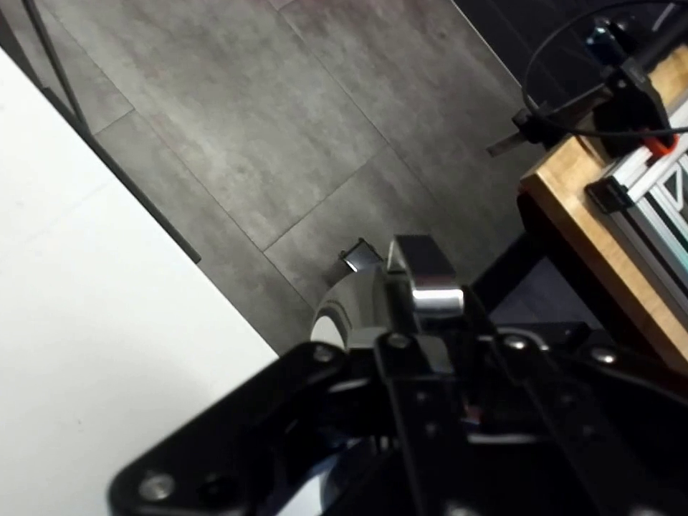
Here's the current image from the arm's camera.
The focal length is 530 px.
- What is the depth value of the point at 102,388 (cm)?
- Approximately 36.8 cm
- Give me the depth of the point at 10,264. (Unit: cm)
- Approximately 36.2 cm
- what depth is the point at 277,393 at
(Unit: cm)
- Approximately 10.6 cm
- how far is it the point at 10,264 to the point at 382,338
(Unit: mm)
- Approximately 336 mm
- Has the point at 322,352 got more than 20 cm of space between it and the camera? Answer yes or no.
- No
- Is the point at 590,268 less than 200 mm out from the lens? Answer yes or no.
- No
